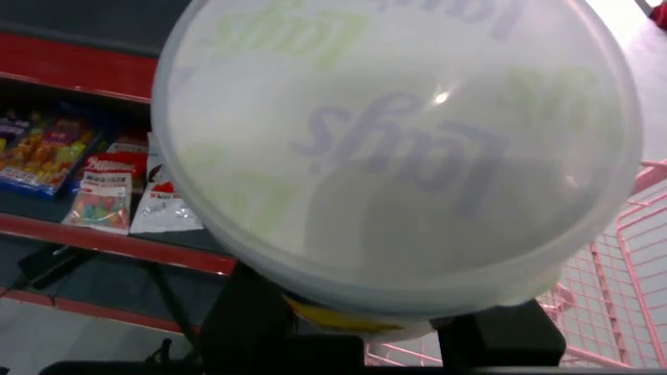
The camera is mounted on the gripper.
Question: Which lies at a shorter distance from the camera: pixel 102,277 or pixel 105,244?
Answer: pixel 105,244

Question: What distance is there between pixel 34,32 and pixel 105,244? In centimeters, please. No need to be exact. Say it as you would aloud.
Answer: forty-six centimetres

Question: how far is it pixel 102,277 to pixel 127,286
In centimeters, please. No need to be exact. Say it as you would aloud.
Answer: eight centimetres

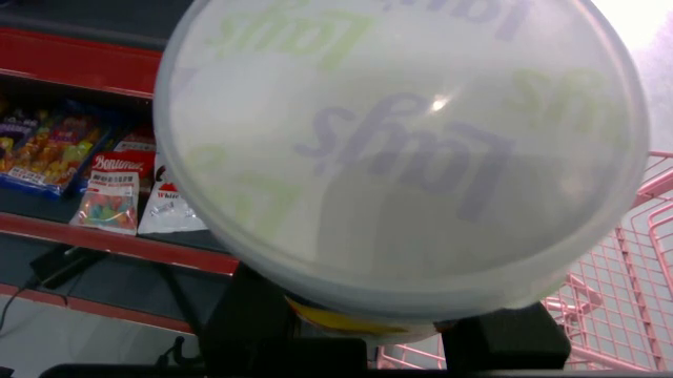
Question: Which lies at a shorter distance from the camera: pixel 155,221 or pixel 63,260?
Answer: pixel 155,221

Question: What distance is there between pixel 145,319 and pixel 155,221? In centimeters, please. No need to be exact. Say it as you would aloud.
Answer: forty-nine centimetres

Question: how far is it pixel 177,213 to pixel 63,260
In centimeters, please. No need to be exact. Say it as you would aloud.
Answer: sixty-two centimetres

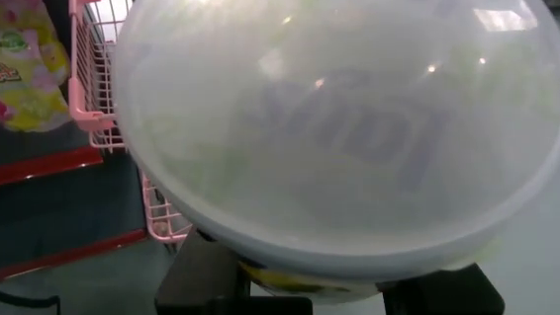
Question: Which lies at a shorter distance from the camera: pixel 15,121 or pixel 42,235?
Answer: pixel 15,121

Question: What distance is there between pixel 108,194 and pixel 31,228? In centimeters, please. No need to be exact. Say it as you would aloud.
Answer: twenty-two centimetres

Question: how far is it pixel 5,52 to pixel 15,121
In centimeters, please. No need to be exact. Say it as you would aloud.
Answer: fifteen centimetres

